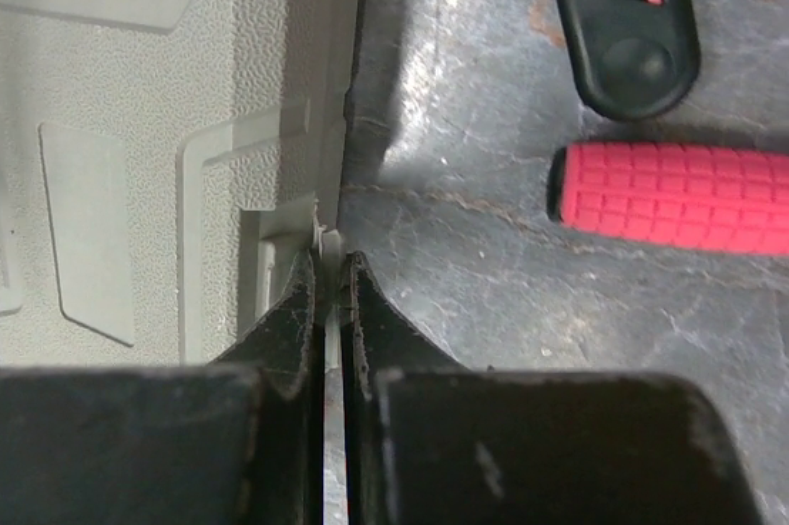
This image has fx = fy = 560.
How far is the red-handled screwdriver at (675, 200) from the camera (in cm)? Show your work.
Actual size ≈ 2.1 cm
Opposite edges: (672, 244), (680, 145)
Apparent size = sqrt((680 - 672)^2 + (244 - 145)^2) = 99 px
Depth = focal length * actual size / apparent size = 560 * 2.1 / 99 = 11.9 cm
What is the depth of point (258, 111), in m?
0.126
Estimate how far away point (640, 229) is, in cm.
12.1
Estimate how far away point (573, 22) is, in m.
0.119
